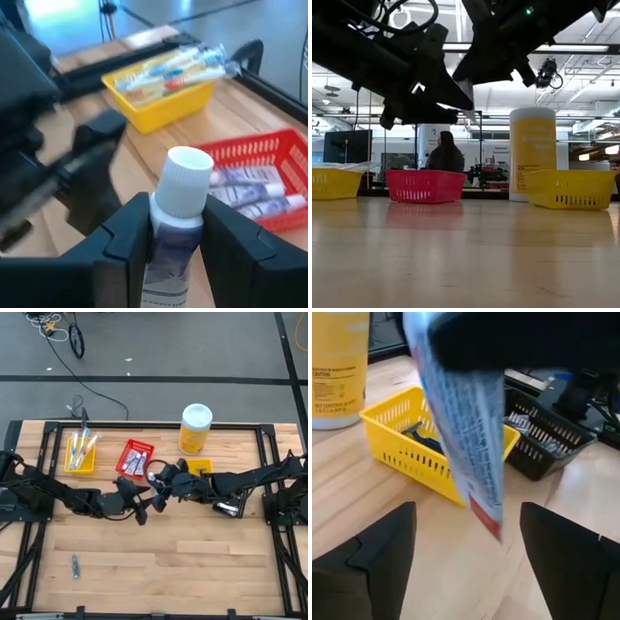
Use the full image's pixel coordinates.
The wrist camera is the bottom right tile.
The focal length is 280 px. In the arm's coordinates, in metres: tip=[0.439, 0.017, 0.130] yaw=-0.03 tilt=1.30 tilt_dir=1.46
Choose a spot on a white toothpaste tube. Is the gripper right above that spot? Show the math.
White toothpaste tube: at (464, 424)
Where the gripper would land: (470, 517)
Offset right in the image: about -0.015 m
Offset up in the image: about -0.004 m
Image right, in the arm's axes = (cos(yaw), sin(yaw)) = (cos(-0.03), sin(-0.03)) = (1.000, -0.030)
Image up, in the arm's axes = (-sin(yaw), cos(yaw)) = (0.030, 1.000)
Move = offset right * image right + offset up * image up = -0.015 * (1.000, -0.030) + (-0.004) * (0.030, 1.000) = (-0.015, -0.004) m
Target = tip + move = (0.439, 0.017) + (-0.015, -0.004) = (0.424, 0.013) m
Length of the move = sqrt((-0.015)^2 + (-0.004)^2) = 0.016 m
Lined up (within 0.02 m)? 0.016 < 0.02, so yes
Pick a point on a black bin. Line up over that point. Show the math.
Black bin: at (545, 431)
Where the gripper would land: (470, 517)
Offset right in the image: about 0.170 m
Offset up in the image: about 0.294 m
Image right, in the arm's axes = (cos(yaw), sin(yaw)) = (cos(-0.03), sin(-0.03)) = (1.000, -0.030)
Image up, in the arm's axes = (-sin(yaw), cos(yaw)) = (0.030, 1.000)
Move = offset right * image right + offset up * image up = 0.170 * (1.000, -0.030) + 0.294 * (0.030, 1.000) = (0.179, 0.289) m
Target = tip + move = (0.439, 0.017) + (0.179, 0.289) = (0.618, 0.306) m
Length of the move = sqrt(0.179^2 + 0.289^2) = 0.340 m
Lined up before the move (within 0.02 m)? 0.340 >= 0.02, so no
